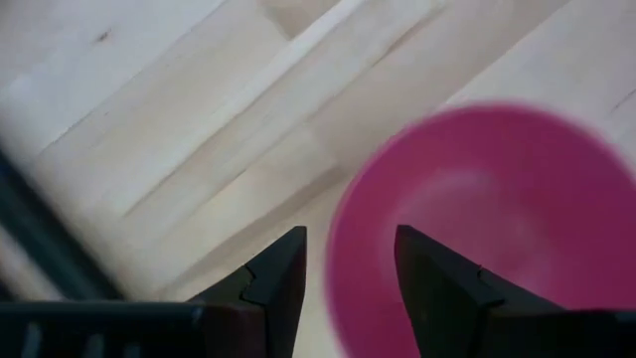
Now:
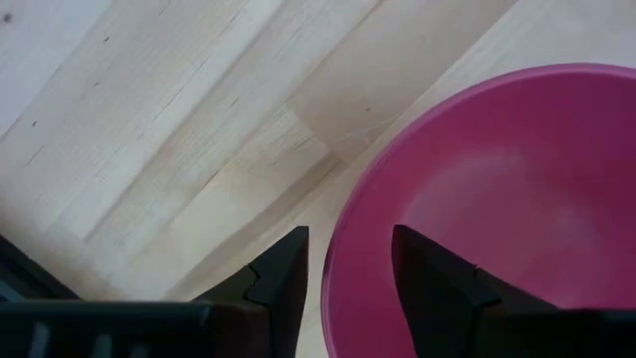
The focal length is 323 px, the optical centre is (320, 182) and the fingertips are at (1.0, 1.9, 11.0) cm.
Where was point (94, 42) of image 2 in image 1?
[168, 57]
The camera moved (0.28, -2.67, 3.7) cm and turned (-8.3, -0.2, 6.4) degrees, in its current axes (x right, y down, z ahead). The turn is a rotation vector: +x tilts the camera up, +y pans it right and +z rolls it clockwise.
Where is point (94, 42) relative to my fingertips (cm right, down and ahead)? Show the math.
In image 1: (168, 57)
Lens distortion: small
With the camera's turn undone = (168, 57) rotated by (8.3, 0.2, -6.4) degrees = (143, 19)
Shift in x = 143 - 94 = 49 px
Pixels from centre = 143 - 320 = -177 px
Depth = (focal length × move right - pixels from centre × move ahead) / shift = (323 × 0.28 - (-177) × 3.7) / 49 = (90.44 - (-654.9)) / 49 = 745.34 / 49 = 15.2 cm
Right of the camera ≈ -10.8 cm
Down from the camera ≈ -6.7 cm
From the fingertips = (right, down, depth) - fingertips = (-10.8, -6.7, 15.2) - (1.0, 1.9, 11.0) = (-11.8, -8.6, 4.2) cm
If I closed now, would that point be between the fingertips? no
